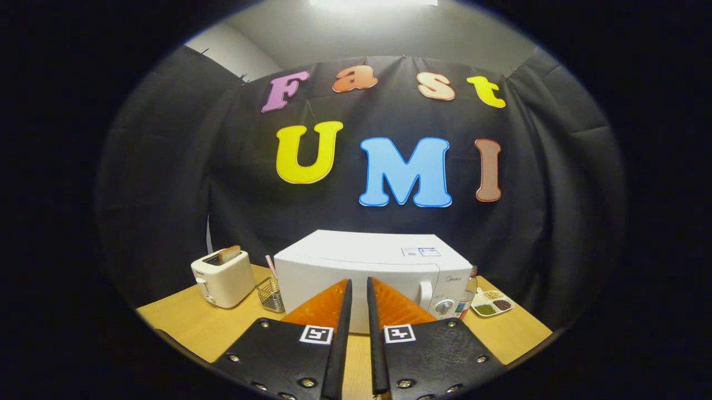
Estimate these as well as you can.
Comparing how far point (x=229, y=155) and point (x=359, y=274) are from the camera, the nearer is point (x=359, y=274).
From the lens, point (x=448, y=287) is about 28.7 centimetres away.
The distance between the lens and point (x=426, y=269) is 29.7 centimetres.
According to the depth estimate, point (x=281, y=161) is 71.8 centimetres from the camera.
